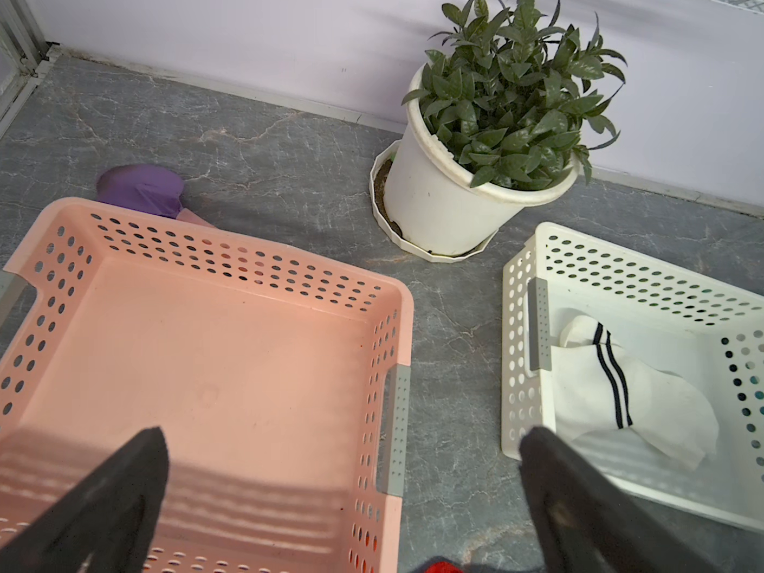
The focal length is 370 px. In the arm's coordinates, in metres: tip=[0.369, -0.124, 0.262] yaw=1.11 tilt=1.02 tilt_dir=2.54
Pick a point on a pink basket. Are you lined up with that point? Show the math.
Pink basket: pixel (229, 245)
Spot straight below the gripper: (273, 466)
Gap right in the picture ≈ -0.053 m
Gap up in the picture ≈ 0.150 m
Picture right, in the arm's axes = (cos(yaw), sin(yaw)) = (cos(1.11), sin(1.11)) = (0.445, 0.896)
Picture up, in the arm's axes = (-sin(yaw), cos(yaw)) = (-0.896, 0.445)
Move = gap right · picture right + gap up · picture up = -0.053 · (0.445, 0.896) + 0.150 · (-0.896, 0.445) = (-0.158, 0.019) m
Goal = tip + move = (0.369, -0.124) + (-0.158, 0.019) = (0.211, -0.105) m
Distance to move = √((-0.158)² + 0.019²) = 0.159 m
Lined up (within 0.02 m)? 0.159 ≥ 0.02, so no
